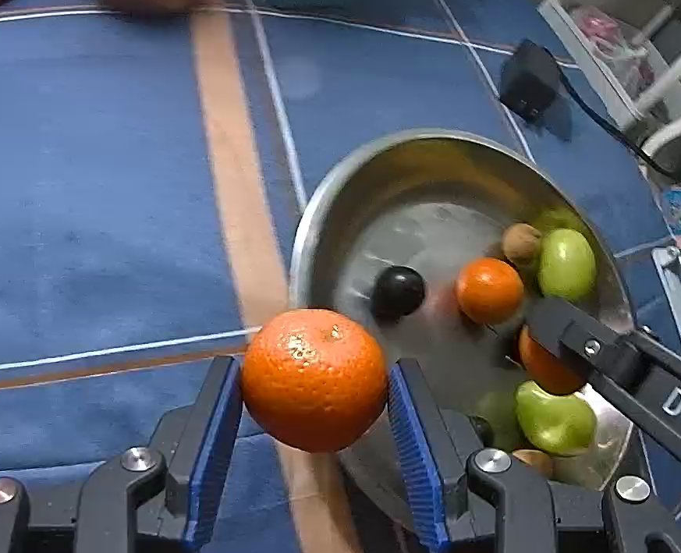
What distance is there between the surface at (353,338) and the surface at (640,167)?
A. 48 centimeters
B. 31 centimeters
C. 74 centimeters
A
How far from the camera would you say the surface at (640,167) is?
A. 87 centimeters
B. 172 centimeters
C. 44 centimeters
C
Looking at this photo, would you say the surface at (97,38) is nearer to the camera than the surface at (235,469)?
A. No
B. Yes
A
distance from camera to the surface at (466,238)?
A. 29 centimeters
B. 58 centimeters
A
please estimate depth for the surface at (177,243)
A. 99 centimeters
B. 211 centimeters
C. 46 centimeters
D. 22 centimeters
D
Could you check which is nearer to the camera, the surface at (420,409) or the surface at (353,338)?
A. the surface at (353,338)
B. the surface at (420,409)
B
